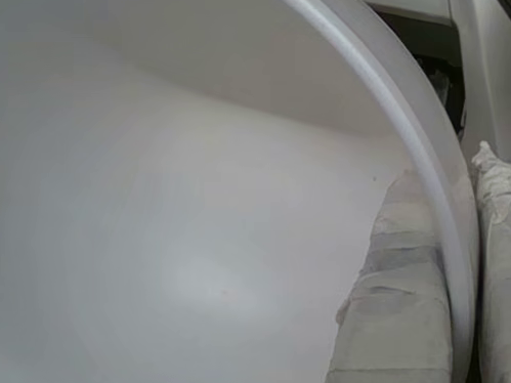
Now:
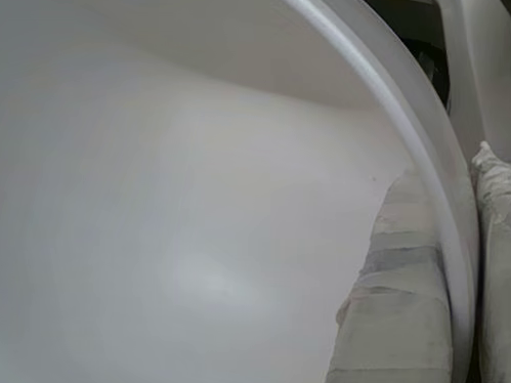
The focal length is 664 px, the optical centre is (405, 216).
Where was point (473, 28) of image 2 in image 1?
[488, 48]
